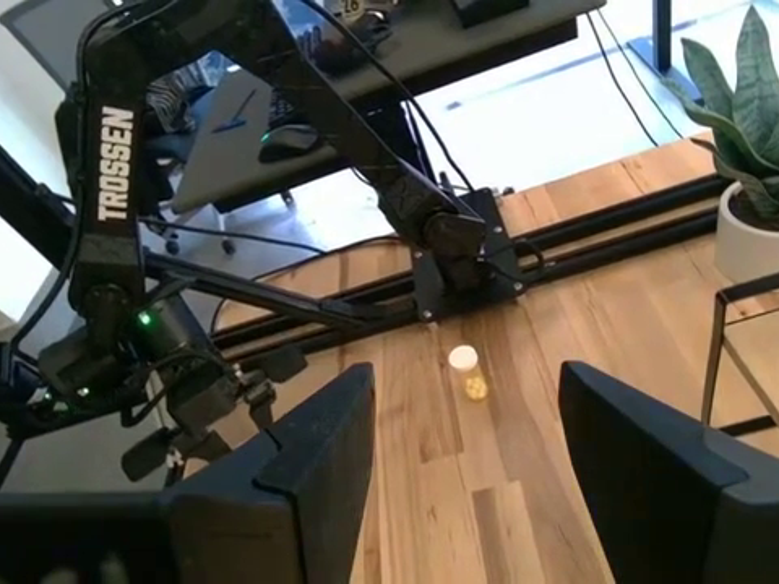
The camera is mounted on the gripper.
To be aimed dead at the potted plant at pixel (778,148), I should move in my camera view up.
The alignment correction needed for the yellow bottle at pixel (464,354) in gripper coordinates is 24 mm to the right and 173 mm down.
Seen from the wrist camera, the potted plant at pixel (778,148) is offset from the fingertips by 275 mm to the right.
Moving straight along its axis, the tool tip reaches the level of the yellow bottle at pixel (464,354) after 350 mm.
